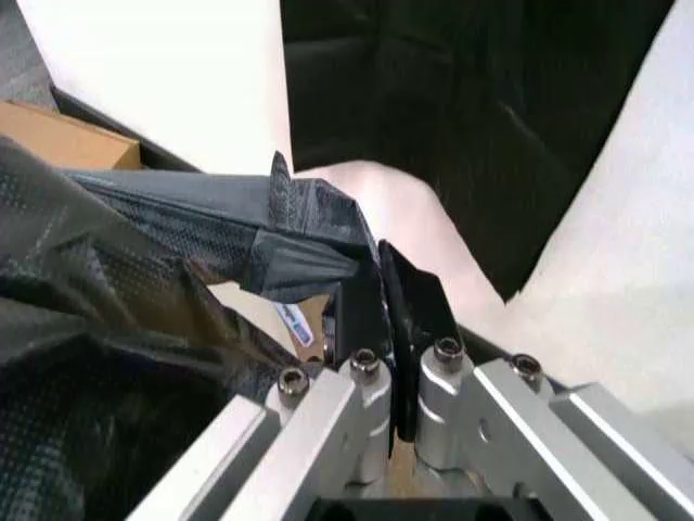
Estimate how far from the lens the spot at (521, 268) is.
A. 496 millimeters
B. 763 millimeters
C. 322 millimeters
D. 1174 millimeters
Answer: C. 322 millimeters
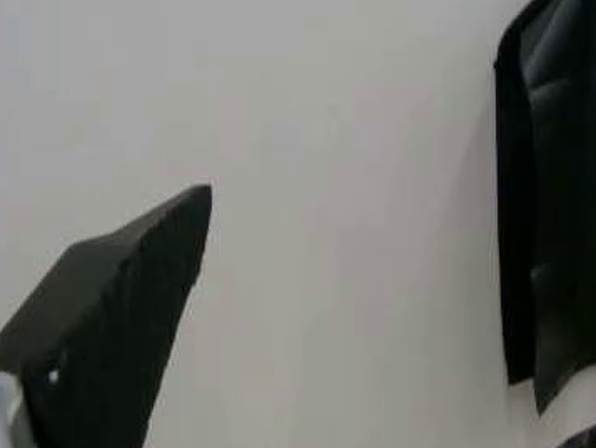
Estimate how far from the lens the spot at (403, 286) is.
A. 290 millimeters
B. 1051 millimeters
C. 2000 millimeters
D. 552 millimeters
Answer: D. 552 millimeters
